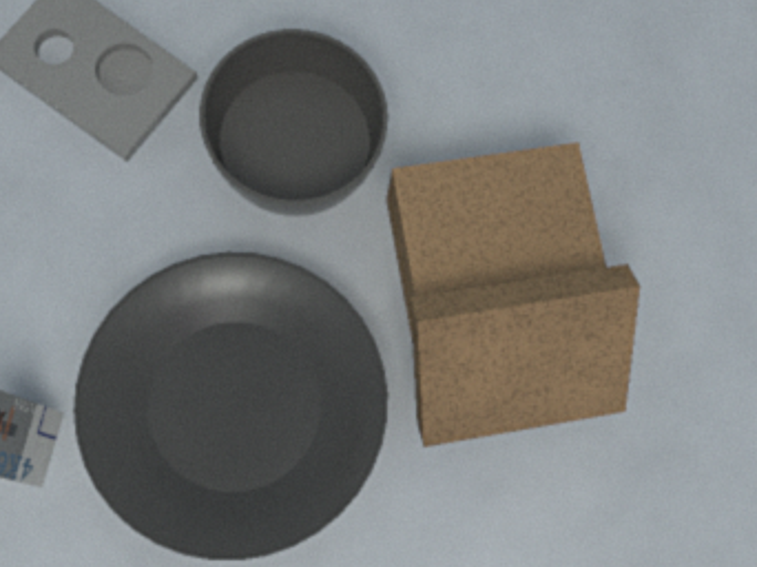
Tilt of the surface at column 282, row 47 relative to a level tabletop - 83 degrees
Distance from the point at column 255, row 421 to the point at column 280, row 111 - 17.8 centimeters
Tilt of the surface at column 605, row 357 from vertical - 38 degrees
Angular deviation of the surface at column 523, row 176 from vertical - 90 degrees
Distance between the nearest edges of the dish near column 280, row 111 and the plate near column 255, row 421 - 2.5 centimeters
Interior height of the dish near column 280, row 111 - 3.7 centimeters
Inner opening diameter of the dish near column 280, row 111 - 9.6 centimeters
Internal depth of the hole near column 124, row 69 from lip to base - 0.8 centimeters
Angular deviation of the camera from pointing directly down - 14 degrees
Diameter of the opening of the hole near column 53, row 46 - 2.2 centimeters
